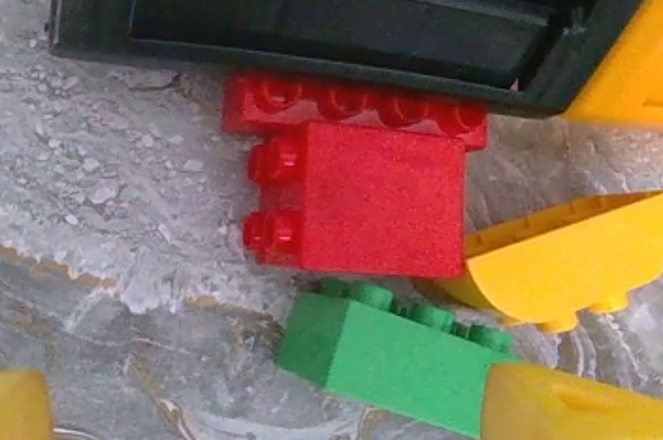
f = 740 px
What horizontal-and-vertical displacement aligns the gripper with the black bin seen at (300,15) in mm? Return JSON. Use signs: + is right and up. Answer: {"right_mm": 8, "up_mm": 27}
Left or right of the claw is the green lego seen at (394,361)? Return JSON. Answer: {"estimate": "right"}
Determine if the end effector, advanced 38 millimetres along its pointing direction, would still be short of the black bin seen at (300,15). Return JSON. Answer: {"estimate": true}
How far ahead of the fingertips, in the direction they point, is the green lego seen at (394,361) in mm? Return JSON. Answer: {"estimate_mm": 51}
